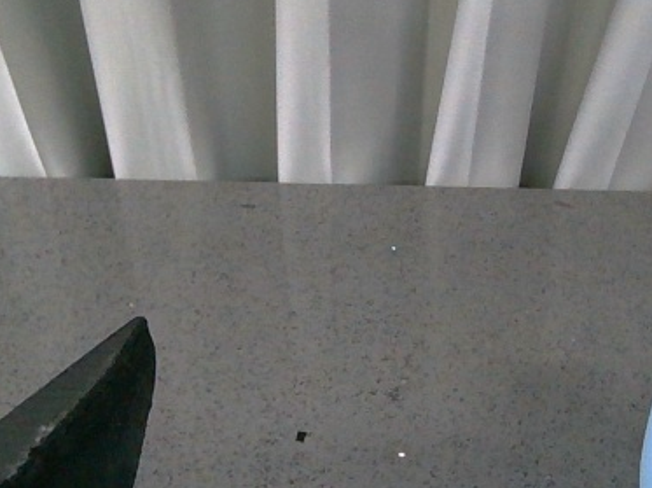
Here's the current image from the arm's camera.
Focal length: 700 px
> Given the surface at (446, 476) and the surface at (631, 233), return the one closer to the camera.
surface at (446, 476)
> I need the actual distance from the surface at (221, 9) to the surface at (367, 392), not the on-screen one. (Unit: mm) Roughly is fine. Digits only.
329
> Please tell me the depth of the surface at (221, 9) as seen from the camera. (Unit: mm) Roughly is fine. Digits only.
563
